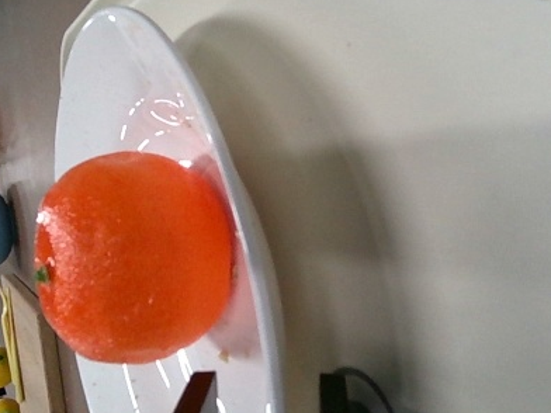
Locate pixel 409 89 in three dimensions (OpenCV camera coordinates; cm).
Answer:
(3.0, -2.6, 12.0)

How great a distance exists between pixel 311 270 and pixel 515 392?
0.068 metres

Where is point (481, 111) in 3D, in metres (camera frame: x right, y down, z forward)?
(0.040, -0.019, 0.104)

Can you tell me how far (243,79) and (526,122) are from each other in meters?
0.103

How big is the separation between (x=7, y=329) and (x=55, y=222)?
29.59 inches

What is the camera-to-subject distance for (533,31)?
9.3 cm

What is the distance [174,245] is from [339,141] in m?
0.062

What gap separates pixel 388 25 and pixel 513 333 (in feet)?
0.236

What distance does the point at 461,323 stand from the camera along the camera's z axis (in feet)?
0.375

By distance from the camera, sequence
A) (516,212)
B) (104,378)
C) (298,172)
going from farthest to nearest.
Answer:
(104,378)
(298,172)
(516,212)

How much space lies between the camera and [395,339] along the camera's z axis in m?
0.133

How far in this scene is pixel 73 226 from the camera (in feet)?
0.554

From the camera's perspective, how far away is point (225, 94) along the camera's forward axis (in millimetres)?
191

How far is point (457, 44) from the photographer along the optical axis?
107mm

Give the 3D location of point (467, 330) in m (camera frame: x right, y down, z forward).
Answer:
(0.041, 0.026, 0.113)

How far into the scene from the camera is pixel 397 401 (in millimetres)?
135

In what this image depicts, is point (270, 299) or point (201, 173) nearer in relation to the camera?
point (270, 299)

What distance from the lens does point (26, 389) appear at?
2.488 feet

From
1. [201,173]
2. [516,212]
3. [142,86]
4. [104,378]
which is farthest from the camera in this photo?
[104,378]

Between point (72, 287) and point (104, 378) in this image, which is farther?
point (104, 378)

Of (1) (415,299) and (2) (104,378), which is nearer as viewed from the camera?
(1) (415,299)

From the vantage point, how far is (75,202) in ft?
0.558
